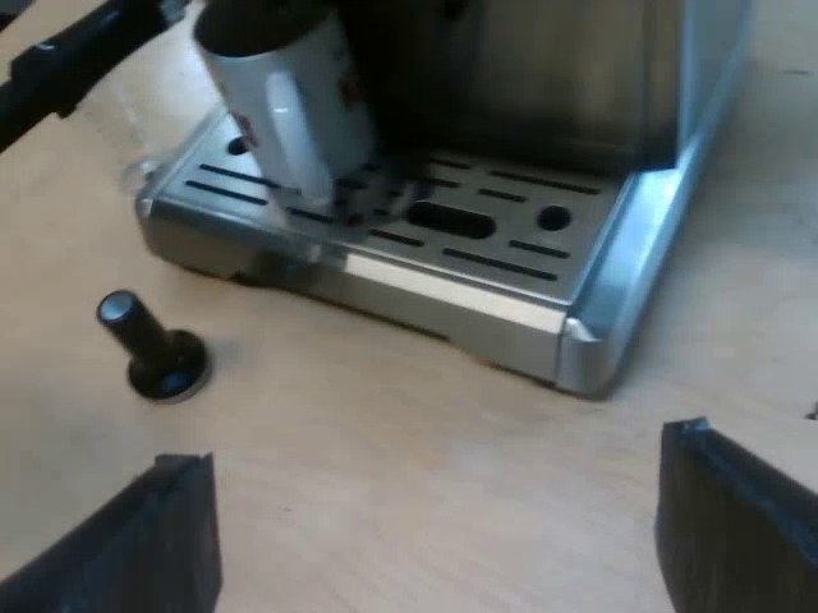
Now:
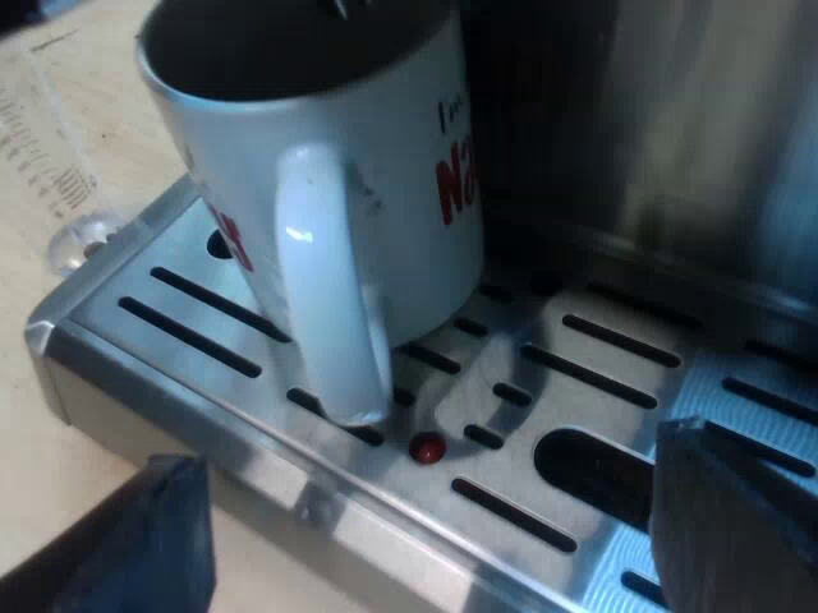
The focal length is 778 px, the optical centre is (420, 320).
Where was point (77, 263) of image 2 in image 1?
[141, 184]
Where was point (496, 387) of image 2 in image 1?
[385, 191]
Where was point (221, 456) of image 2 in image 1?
[253, 243]
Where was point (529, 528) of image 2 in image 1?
[403, 241]
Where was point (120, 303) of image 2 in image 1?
[186, 183]
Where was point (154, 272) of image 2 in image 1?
[201, 167]
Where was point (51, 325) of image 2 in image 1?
[151, 200]
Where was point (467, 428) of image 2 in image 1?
[374, 210]
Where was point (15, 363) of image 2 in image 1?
[118, 242]
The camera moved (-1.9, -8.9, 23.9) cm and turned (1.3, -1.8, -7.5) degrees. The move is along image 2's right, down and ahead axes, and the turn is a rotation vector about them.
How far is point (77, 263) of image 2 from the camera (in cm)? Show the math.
Match in image 1: (141, 184)
Lens distortion: small
With the camera's turn undone = (141, 184) rotated by (-1.3, 1.8, 7.5) degrees = (188, 170)
Shift in x = 188 - 77 = 111 px
Pixels from centre = 188 - 420 = -232 px
Depth = (focal length · move right - pixels from centre · move ahead) / shift = (778 · (-1.9) - (-232) · 23.9) / 111 = (-1478.2 - (-5544.8)) / 111 = 4066.6 / 111 = 36.6 cm
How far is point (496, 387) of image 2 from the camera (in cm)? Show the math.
Match in image 1: (385, 191)
Lens distortion: small
With the camera's turn undone = (385, 191) rotated by (-1.3, 1.8, 7.5) degrees = (425, 207)
Shift in y = 207 - 387 = -180 px
Pixels from centre = 207 - 320 = -113 px
Depth = (focal length · move down - pixels from centre · move ahead) / shift = (778 · (-8.9) - (-113) · 23.9) / (-180) = (-6924.2 - (-2700.7)) / (-180) = -4223.5 / (-180) = 23.5 cm
